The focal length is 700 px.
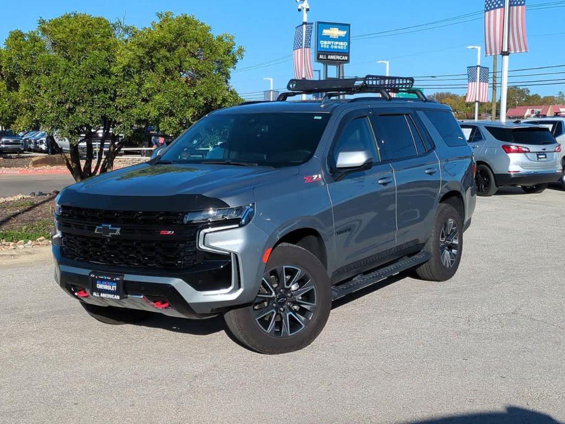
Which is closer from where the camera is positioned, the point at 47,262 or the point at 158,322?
the point at 158,322

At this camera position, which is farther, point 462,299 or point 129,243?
point 462,299

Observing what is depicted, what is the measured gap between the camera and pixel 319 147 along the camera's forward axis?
590 centimetres

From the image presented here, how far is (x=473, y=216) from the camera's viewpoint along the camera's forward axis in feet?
42.7

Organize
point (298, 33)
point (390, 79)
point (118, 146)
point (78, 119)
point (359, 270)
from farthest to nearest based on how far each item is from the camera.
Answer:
point (298, 33) > point (118, 146) > point (78, 119) > point (390, 79) > point (359, 270)

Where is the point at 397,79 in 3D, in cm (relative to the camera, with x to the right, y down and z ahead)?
(130, -150, 794)

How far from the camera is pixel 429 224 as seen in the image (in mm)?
7379

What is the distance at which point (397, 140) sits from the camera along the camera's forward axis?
703 cm

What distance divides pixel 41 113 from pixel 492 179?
1012 centimetres

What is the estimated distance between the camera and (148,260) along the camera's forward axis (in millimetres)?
4992

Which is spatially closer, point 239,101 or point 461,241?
point 461,241

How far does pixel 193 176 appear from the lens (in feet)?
18.0

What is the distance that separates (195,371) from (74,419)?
1022 mm

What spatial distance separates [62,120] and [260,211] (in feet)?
26.3

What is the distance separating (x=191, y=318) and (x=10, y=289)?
3.34 meters

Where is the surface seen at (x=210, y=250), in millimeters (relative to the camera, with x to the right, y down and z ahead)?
(-494, 263, 4840)

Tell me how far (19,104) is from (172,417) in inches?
385

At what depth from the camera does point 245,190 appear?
5.07 metres

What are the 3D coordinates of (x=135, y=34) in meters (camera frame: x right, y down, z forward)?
(-2.78, -3.37, 13.31)

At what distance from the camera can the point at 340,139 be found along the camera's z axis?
20.3 ft

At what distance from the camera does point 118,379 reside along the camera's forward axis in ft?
16.2

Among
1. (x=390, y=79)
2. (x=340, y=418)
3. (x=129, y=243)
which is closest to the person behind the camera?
(x=340, y=418)

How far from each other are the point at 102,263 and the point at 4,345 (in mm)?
1257
